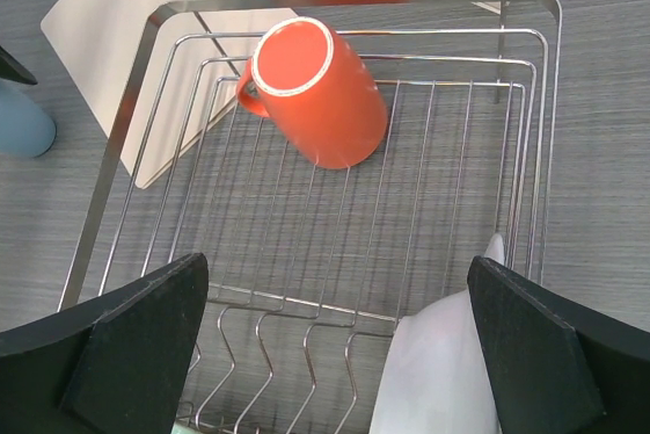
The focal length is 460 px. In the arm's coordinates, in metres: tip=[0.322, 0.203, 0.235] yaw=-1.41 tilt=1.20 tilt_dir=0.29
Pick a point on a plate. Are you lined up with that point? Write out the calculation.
Plate: at (435, 400)
Where the gripper would land if lowered straight down: (429, 319)
Gap right in the picture ≈ 0.026 m
Gap up in the picture ≈ -0.043 m
Picture right, in the arm's axes = (cos(yaw), sin(yaw)) = (cos(-1.41), sin(-1.41)) = (0.160, -0.987)
Picture up, in the arm's axes = (-sin(yaw), cos(yaw)) = (0.987, 0.160)
Move = gap right × picture right + gap up × picture up = 0.026 × (0.160, -0.987) + (-0.043) × (0.987, 0.160) = (-0.038, -0.033) m
New position = tip + move = (0.322, 0.203) + (-0.038, -0.033) = (0.284, 0.170) m
Length of the move = √((-0.038)² + (-0.033)²) = 0.050 m
Lined up (within 0.02 m)? 0.050 ≥ 0.02, so no
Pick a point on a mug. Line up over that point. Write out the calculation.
Mug: at (325, 93)
Where the gripper would land if lowered straight down: (429, 319)
Gap right in the picture ≈ -0.042 m
Gap up in the picture ≈ 0.130 m
Picture right, in the arm's axes = (cos(yaw), sin(yaw)) = (cos(-1.41), sin(-1.41)) = (0.160, -0.987)
Picture up, in the arm's axes = (-sin(yaw), cos(yaw)) = (0.987, 0.160)
Move = gap right × picture right + gap up × picture up = -0.042 × (0.160, -0.987) + 0.130 × (0.987, 0.160) = (0.122, 0.062) m
New position = tip + move = (0.322, 0.203) + (0.122, 0.062) = (0.444, 0.265) m
Length of the move = √(0.122² + 0.062²) = 0.137 m
Lined up before the move (within 0.02 m)? 0.137 ≥ 0.02, so no
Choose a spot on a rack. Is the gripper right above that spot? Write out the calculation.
Rack: at (353, 0)
Where the gripper would land if lowered straight down: (429, 319)
Gap right in the picture ≈ -0.026 m
Gap up in the picture ≈ 0.208 m
Picture right, in the arm's axes = (cos(yaw), sin(yaw)) = (cos(-1.41), sin(-1.41)) = (0.160, -0.987)
Picture up, in the arm's axes = (-sin(yaw), cos(yaw)) = (0.987, 0.160)
Move = gap right × picture right + gap up × picture up = -0.026 × (0.160, -0.987) + 0.208 × (0.987, 0.160) = (0.201, 0.059) m
New position = tip + move = (0.322, 0.203) + (0.201, 0.059) = (0.523, 0.262) m
Length of the move = √(0.201² + 0.059²) = 0.209 m
Lined up (within 0.02 m)? 0.209 ≥ 0.02, so no
